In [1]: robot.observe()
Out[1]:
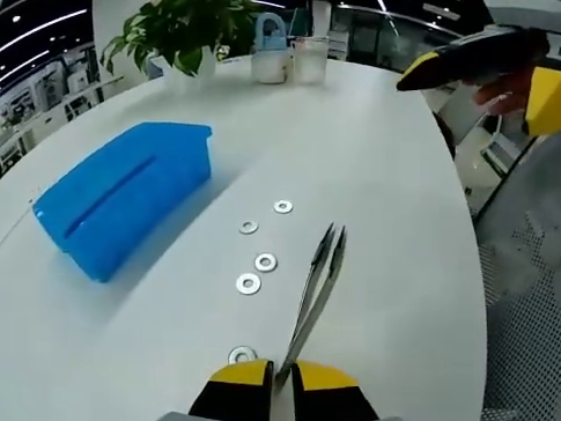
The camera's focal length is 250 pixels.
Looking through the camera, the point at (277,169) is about 25.6 cm away.
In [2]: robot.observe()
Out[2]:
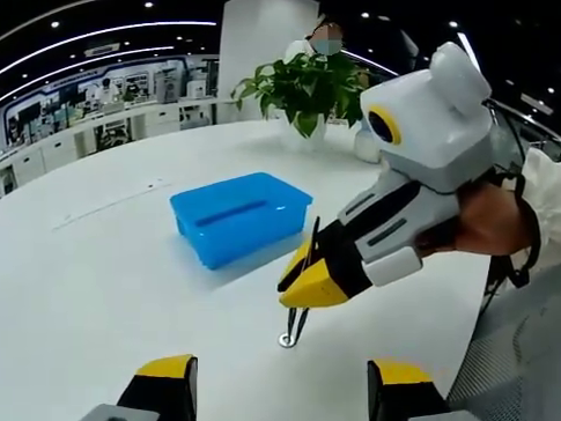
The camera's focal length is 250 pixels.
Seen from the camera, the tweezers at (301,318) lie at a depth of 18.1 cm.
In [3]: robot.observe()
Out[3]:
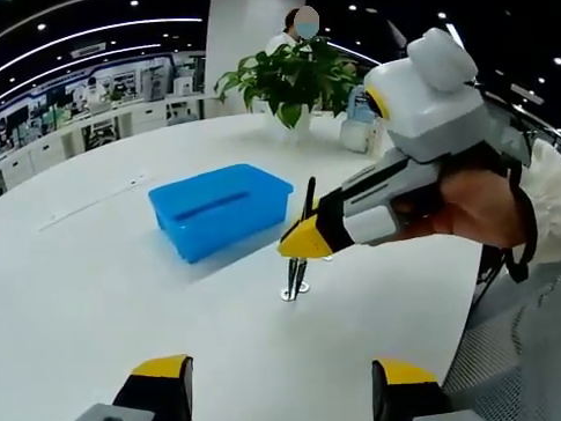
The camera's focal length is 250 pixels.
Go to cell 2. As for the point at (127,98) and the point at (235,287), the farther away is the point at (127,98).
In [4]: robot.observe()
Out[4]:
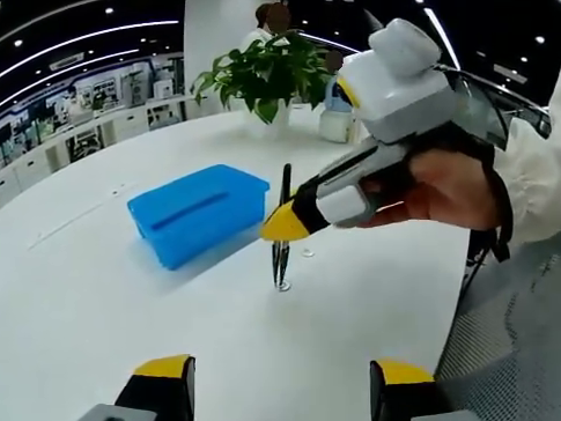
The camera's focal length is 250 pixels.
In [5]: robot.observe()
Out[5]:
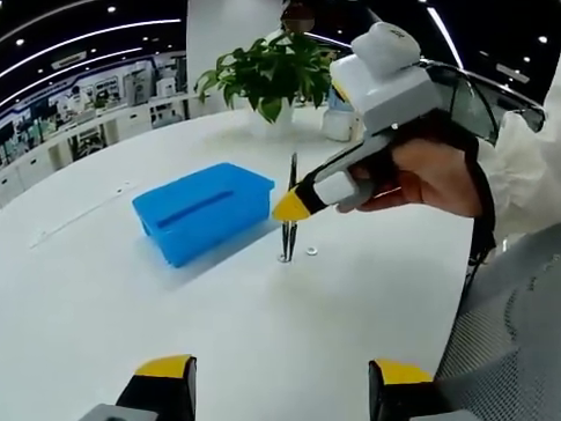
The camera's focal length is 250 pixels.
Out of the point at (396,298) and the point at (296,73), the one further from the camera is the point at (296,73).
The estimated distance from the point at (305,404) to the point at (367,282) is 14.8 cm.
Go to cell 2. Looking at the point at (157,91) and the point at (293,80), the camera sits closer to the point at (293,80).
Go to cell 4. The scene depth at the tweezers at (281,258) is 22.4 cm.
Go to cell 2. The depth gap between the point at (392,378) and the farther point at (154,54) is 393.4 cm.
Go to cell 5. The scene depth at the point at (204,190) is 37.4 cm.
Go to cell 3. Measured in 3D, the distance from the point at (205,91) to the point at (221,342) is 344.8 cm.
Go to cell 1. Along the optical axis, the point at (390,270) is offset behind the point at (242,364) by 7.2 cm.
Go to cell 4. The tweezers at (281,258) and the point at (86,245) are 31.2 cm apart.
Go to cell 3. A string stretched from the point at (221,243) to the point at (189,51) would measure 559.8 cm.
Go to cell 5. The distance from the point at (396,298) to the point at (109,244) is 38.8 cm.
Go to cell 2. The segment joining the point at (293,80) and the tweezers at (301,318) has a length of 60.2 cm.
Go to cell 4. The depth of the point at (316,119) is 99.3 cm.
